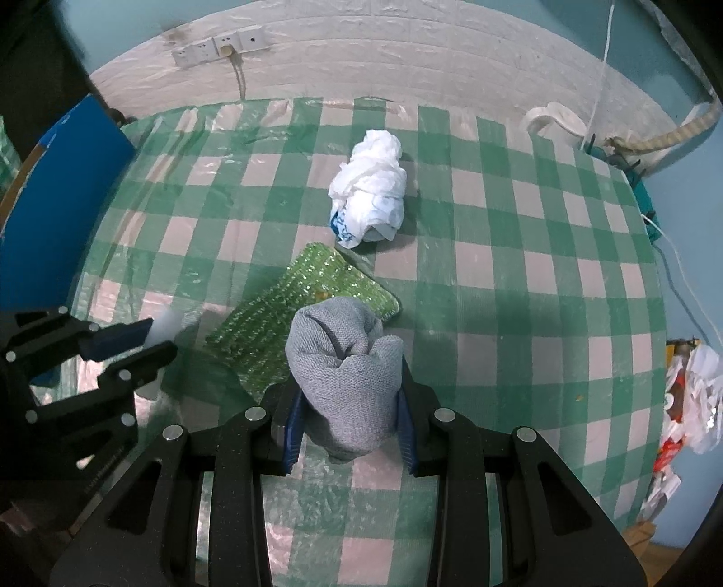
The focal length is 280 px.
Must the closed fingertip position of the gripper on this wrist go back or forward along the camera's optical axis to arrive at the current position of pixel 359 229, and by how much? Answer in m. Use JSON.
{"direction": "forward", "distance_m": 0.034}

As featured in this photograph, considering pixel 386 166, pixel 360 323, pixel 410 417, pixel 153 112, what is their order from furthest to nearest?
pixel 153 112, pixel 386 166, pixel 360 323, pixel 410 417

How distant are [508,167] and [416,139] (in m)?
0.089

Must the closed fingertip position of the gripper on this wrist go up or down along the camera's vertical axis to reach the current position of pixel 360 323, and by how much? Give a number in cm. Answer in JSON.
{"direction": "up", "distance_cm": 2.6}

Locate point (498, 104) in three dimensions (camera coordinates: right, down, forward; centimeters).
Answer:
(42.3, -53.6, 57.6)

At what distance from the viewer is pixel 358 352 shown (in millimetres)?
91

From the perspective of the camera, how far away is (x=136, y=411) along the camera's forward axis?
0.495 feet

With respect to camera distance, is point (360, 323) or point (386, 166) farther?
point (386, 166)

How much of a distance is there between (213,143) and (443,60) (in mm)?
647

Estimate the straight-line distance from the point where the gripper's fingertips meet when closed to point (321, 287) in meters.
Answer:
0.065

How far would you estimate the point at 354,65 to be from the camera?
0.574 metres

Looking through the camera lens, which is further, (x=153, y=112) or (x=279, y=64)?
(x=153, y=112)

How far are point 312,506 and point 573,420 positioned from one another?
19.3 cm

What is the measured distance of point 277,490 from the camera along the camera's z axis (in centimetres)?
13.6

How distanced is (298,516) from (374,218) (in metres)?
0.187

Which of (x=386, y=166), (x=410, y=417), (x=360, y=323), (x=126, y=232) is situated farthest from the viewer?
(x=126, y=232)

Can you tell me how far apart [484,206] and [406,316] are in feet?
0.376

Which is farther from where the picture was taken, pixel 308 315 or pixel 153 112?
pixel 153 112

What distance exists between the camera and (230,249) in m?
0.197

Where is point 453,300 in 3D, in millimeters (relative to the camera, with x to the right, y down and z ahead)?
(71, 6, 183)

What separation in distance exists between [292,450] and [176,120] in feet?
1.117

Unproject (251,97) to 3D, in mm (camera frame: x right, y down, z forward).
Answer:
(-319, -637, 707)

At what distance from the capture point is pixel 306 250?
0.608ft

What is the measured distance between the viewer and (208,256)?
19.5 centimetres

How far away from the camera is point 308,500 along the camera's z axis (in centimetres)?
13.3

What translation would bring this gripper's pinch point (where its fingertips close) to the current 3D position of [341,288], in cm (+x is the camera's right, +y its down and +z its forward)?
(-0.6, -3.9, 4.9)

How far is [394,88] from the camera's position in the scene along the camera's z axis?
62.8 cm
